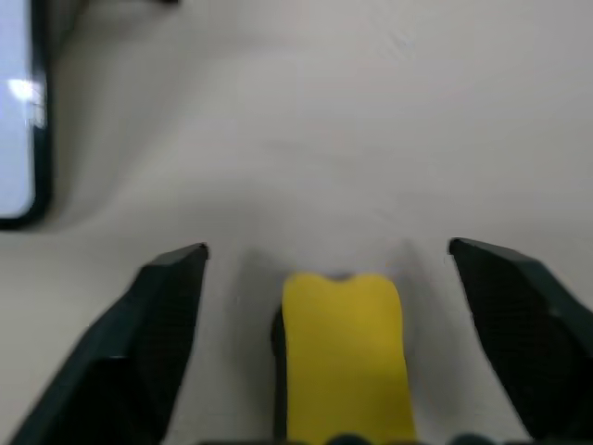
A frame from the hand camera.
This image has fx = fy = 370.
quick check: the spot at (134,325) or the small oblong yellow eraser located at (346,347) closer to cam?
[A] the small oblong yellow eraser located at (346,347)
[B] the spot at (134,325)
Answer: B
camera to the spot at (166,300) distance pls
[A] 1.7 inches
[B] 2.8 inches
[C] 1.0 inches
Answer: B
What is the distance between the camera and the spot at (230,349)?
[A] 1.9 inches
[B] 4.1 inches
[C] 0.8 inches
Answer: B
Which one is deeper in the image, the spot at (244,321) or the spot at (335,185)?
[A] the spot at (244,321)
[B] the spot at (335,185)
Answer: B
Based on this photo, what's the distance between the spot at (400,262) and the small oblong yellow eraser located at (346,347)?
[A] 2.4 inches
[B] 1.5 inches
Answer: B
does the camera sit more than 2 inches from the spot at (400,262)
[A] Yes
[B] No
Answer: A
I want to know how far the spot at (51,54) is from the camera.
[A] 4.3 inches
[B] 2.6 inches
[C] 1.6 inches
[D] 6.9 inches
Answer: A
